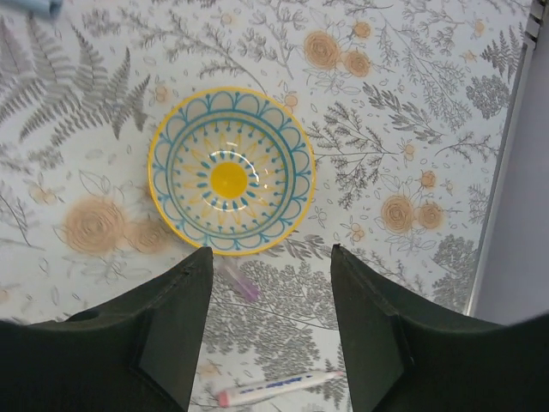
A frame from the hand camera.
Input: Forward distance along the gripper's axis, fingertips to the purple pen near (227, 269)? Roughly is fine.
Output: Roughly 6cm.
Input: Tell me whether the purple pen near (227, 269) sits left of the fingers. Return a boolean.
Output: True
